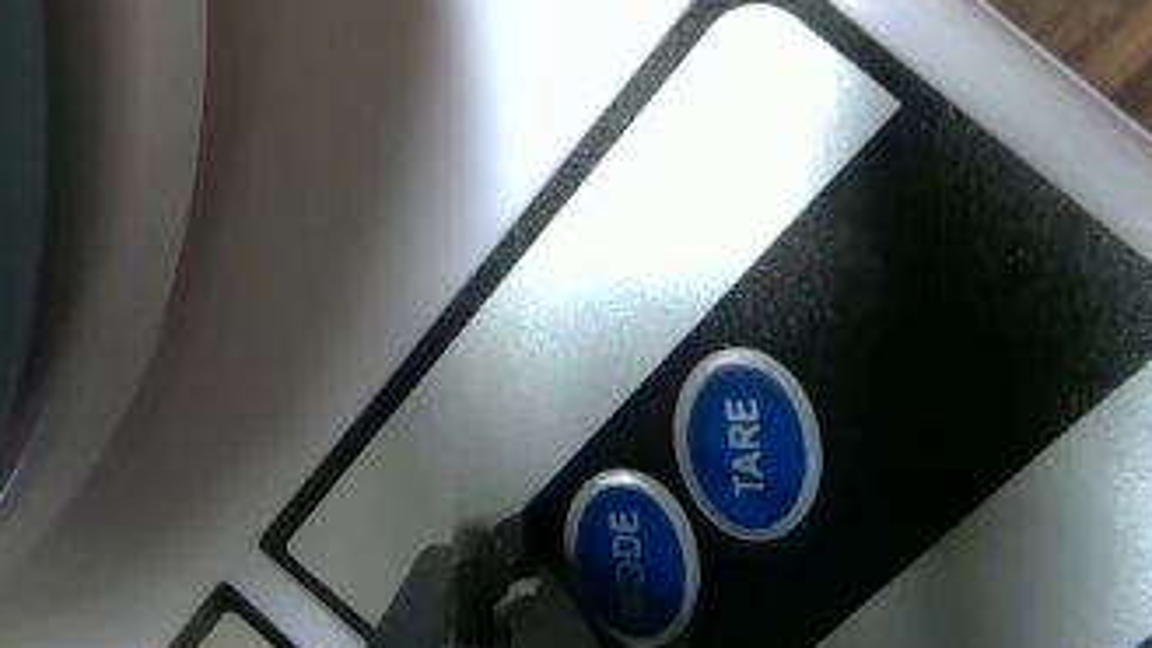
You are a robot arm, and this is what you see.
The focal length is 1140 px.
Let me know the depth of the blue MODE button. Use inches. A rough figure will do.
4 inches
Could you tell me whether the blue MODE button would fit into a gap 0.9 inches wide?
yes
